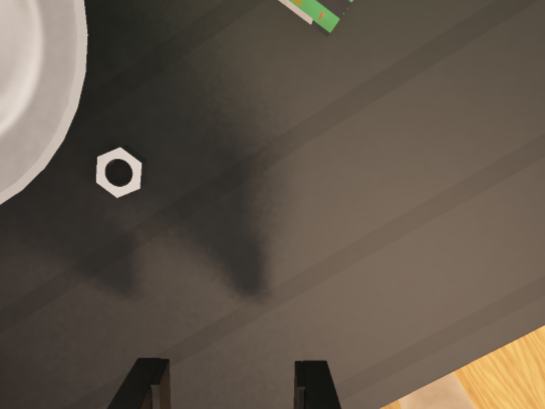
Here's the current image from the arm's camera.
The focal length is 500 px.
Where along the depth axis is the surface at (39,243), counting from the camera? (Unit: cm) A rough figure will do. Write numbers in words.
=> nineteen centimetres
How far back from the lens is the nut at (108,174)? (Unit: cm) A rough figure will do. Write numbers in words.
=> eighteen centimetres
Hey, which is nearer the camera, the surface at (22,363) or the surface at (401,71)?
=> the surface at (401,71)
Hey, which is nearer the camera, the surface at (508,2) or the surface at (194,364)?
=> the surface at (508,2)
